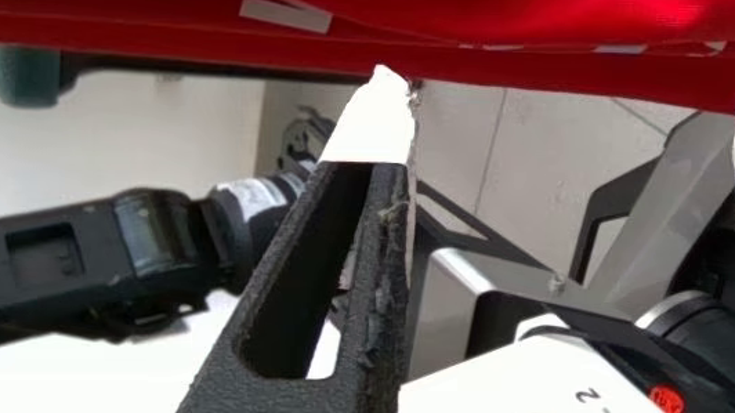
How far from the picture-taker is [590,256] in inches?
33.66

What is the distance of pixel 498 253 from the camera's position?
0.59 meters

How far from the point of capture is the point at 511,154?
51.36 inches

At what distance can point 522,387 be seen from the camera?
0.48 m

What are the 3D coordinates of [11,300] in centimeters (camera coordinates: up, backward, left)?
(-5.4, -56.8, 20.4)

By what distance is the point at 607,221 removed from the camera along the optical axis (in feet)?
2.83

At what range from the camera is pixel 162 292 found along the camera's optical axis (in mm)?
636

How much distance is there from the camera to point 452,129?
143.0cm

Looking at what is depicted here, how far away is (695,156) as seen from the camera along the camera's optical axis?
27.70 inches

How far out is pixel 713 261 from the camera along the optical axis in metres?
0.70
